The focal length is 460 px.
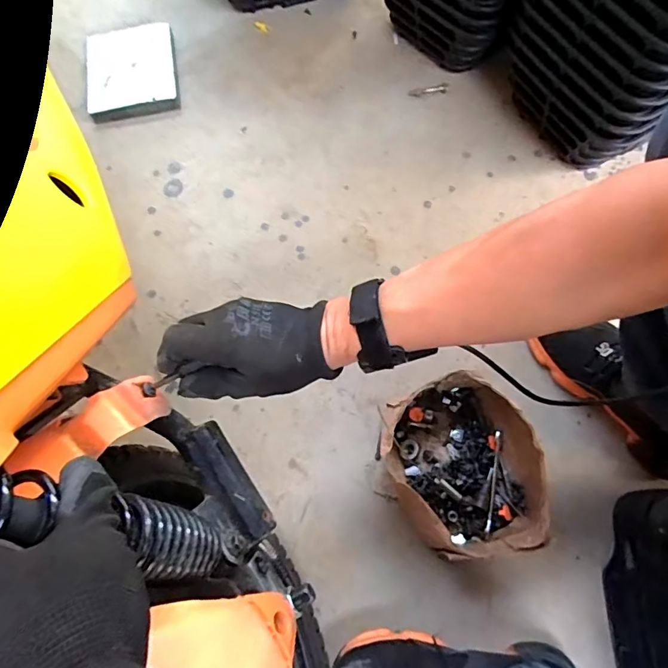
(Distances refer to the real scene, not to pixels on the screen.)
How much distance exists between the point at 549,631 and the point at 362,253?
55.1cm

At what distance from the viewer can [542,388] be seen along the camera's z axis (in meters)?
0.650

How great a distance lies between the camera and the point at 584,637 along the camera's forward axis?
54.3 cm

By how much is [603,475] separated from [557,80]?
1.781ft

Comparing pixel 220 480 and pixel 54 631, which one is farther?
pixel 220 480

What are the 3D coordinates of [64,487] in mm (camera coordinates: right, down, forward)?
(-137, 78, 235)

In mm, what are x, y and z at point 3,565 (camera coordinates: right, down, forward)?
(-131, 92, 183)

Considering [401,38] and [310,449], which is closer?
[310,449]

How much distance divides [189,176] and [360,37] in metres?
0.419

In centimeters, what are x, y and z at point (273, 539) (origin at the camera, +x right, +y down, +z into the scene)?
(-7.3, 24.8, 56.1)

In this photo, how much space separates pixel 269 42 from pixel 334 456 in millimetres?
768

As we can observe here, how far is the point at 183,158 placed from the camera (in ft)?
2.615

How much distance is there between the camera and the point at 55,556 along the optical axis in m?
0.192

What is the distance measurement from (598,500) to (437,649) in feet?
0.920

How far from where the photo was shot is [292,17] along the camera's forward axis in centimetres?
89.9

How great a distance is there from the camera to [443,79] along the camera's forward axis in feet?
2.710

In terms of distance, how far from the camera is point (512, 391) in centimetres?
65.0

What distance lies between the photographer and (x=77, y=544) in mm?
200

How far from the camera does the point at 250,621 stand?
12.22 inches

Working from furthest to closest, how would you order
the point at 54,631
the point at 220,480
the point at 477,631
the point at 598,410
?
1. the point at 598,410
2. the point at 477,631
3. the point at 220,480
4. the point at 54,631

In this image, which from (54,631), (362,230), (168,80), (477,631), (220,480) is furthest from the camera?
(168,80)

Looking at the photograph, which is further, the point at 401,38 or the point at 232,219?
the point at 401,38

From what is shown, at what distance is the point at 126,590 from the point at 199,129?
791 millimetres
